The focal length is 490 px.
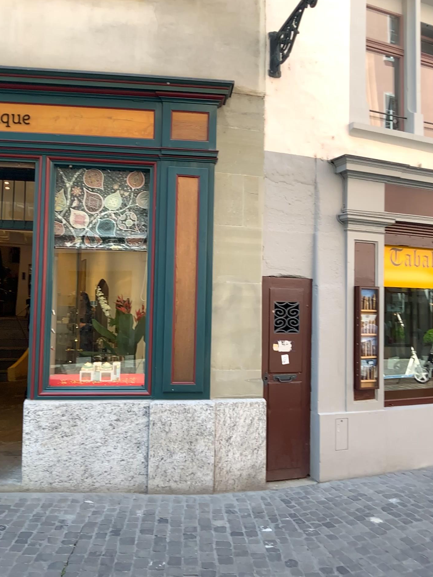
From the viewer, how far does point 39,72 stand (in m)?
4.09

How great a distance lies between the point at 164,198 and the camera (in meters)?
4.31

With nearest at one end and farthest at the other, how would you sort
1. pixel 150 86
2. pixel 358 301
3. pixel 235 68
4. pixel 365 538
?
pixel 365 538 → pixel 150 86 → pixel 235 68 → pixel 358 301

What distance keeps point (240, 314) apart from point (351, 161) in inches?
75.0

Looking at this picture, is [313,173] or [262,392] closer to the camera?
[262,392]

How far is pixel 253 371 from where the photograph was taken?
4.41 meters

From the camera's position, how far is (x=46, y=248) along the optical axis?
425 cm

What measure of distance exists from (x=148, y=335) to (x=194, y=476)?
4.19 ft

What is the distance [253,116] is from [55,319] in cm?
266

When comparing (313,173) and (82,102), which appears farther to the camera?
(313,173)

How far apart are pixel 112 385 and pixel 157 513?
3.75 ft

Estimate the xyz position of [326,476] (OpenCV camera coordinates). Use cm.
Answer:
(103, 177, 457)

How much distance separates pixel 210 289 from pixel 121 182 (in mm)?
1274

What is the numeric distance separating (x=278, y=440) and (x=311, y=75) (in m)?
3.56

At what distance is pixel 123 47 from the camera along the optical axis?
4.32 meters

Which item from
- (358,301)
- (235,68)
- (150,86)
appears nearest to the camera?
(150,86)

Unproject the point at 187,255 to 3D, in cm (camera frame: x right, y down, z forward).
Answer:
(-25, -29, 430)

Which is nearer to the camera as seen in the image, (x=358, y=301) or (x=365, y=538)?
(x=365, y=538)

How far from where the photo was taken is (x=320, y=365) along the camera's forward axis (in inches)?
182

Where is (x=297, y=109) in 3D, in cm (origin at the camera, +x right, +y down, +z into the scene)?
(79, -174, 474)

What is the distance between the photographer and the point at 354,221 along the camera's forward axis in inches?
189

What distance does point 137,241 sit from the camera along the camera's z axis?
4.43 metres

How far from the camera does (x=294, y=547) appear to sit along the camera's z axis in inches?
130
